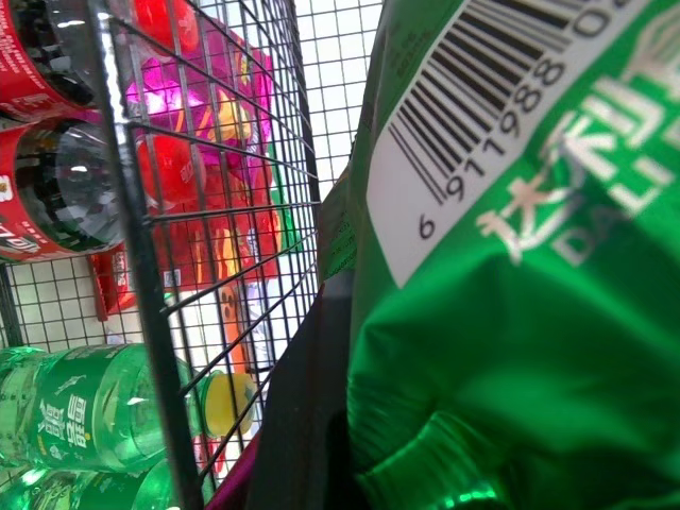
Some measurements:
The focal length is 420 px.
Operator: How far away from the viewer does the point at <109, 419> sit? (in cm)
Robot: 17.0 centimetres
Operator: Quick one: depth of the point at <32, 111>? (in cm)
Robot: 19.3 centimetres
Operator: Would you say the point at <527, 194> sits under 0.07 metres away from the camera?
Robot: Yes
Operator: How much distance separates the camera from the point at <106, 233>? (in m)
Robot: 0.192 metres
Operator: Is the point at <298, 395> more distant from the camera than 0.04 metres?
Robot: Yes
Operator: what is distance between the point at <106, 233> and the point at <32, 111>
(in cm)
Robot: 6.8 centimetres
